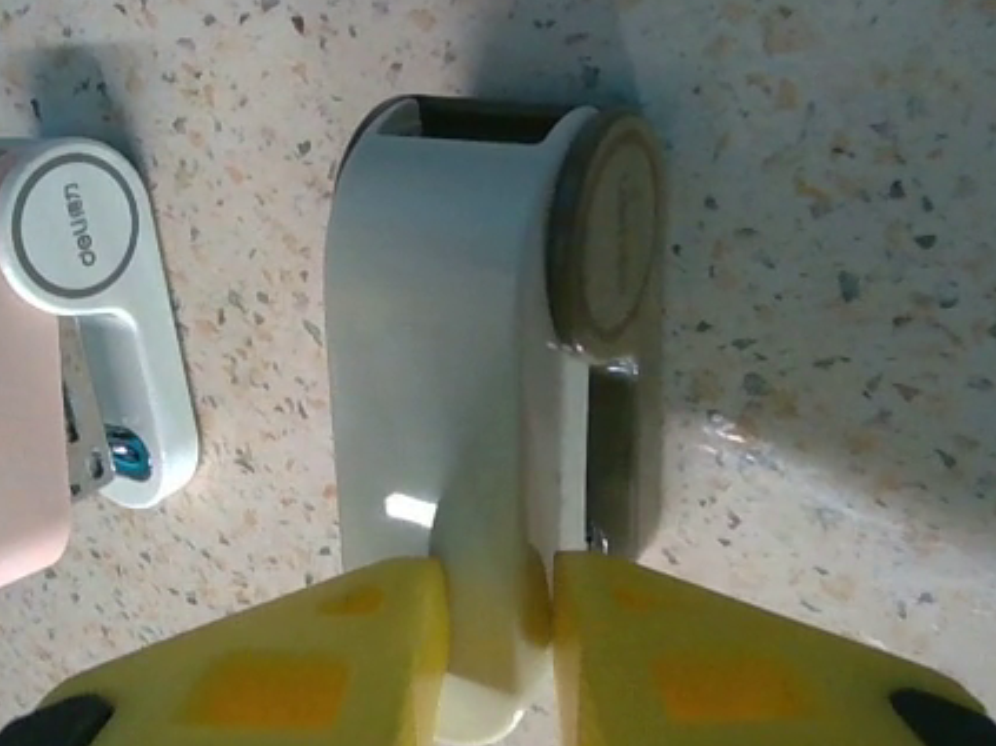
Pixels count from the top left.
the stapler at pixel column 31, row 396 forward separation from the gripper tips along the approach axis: 4.0 cm
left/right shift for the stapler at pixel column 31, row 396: left by 6.6 cm
